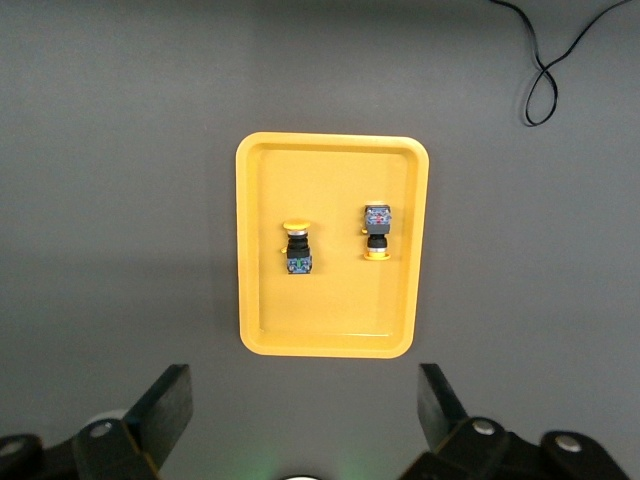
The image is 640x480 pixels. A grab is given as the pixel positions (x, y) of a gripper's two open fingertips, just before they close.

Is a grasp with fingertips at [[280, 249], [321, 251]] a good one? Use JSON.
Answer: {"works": true}

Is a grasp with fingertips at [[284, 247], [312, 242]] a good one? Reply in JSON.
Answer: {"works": true}

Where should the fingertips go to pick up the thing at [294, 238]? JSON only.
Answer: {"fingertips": [[281, 247], [317, 244]]}

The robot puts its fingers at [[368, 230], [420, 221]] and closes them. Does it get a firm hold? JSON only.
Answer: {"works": false, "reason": "finger_hits_object"}

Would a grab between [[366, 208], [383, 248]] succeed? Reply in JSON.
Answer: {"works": false, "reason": "too_narrow"}

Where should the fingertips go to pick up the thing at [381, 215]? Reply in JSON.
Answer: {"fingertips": [[357, 230], [393, 230]]}

